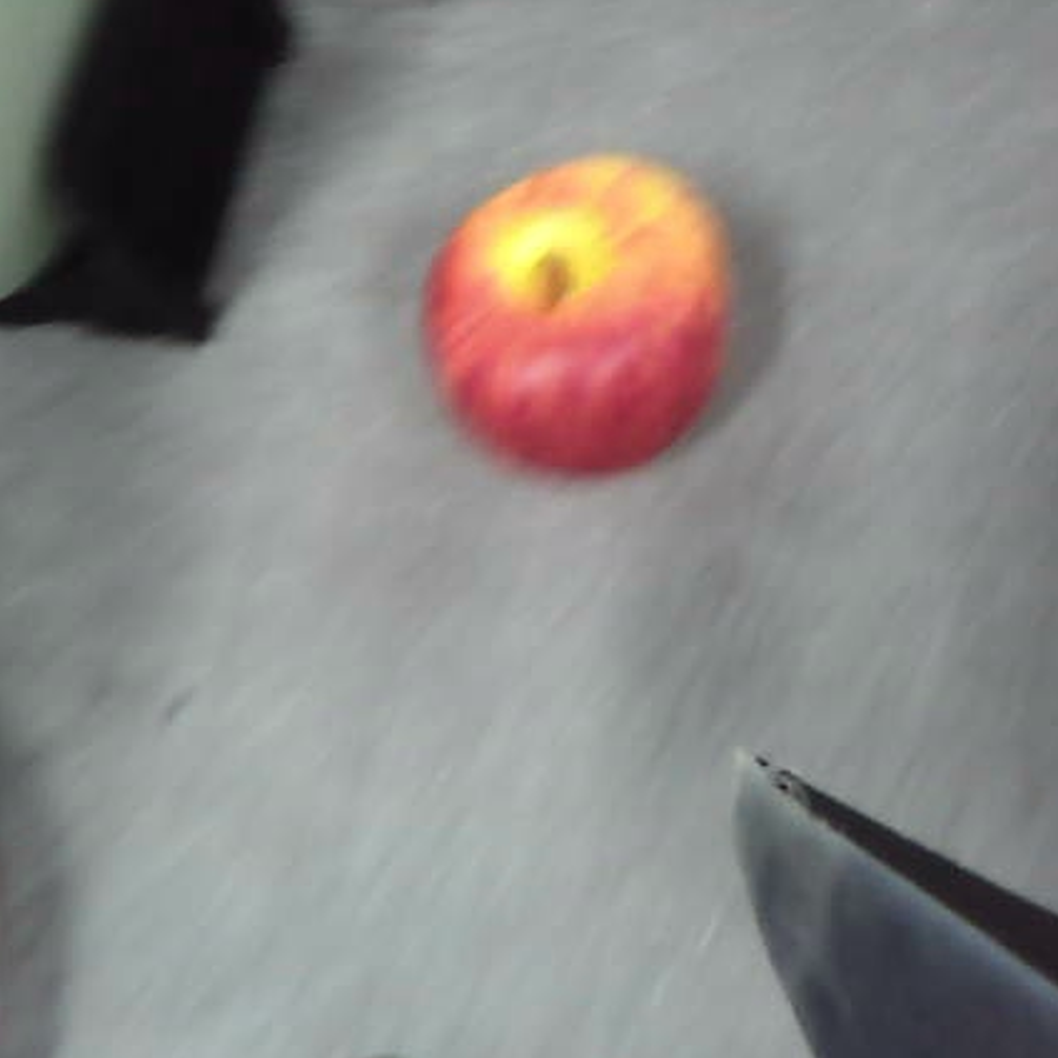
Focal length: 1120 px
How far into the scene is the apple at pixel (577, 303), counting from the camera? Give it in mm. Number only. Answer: 253
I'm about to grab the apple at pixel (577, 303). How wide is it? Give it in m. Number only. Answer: 0.070
